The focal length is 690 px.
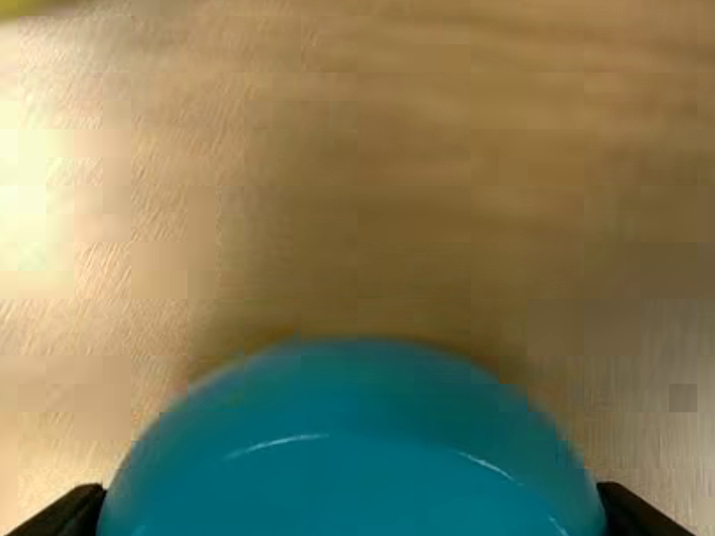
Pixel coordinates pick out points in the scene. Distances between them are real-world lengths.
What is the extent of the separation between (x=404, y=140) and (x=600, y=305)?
0.04 meters

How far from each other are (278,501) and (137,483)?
0.02m

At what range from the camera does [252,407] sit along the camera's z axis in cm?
7.4

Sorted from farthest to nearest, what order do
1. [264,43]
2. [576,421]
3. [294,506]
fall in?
[576,421] → [264,43] → [294,506]

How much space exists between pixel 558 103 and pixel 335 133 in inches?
1.21

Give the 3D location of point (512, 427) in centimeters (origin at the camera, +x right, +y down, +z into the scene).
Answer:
(1.7, 1.8, 7.7)

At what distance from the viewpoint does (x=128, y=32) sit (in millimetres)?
91

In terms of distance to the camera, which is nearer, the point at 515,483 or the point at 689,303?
the point at 515,483

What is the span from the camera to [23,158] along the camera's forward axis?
0.10m

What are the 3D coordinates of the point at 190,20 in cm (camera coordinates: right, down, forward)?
(-2.2, -3.3, 9.0)

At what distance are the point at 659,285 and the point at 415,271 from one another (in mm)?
37

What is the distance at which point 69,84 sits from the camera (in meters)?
0.09

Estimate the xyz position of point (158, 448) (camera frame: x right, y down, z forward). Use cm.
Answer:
(-2.2, 2.0, 7.6)

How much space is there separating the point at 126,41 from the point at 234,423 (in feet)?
0.18

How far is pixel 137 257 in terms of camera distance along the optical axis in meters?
0.10

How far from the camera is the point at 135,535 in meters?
0.07

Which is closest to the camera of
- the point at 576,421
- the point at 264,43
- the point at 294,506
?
the point at 294,506

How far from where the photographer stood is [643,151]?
0.10m

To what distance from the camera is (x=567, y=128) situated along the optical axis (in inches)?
3.75

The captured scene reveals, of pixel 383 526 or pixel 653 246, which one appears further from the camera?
pixel 653 246

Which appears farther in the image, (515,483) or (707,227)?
(707,227)

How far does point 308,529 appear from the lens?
0.236 ft

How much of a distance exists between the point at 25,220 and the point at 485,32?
0.234 feet
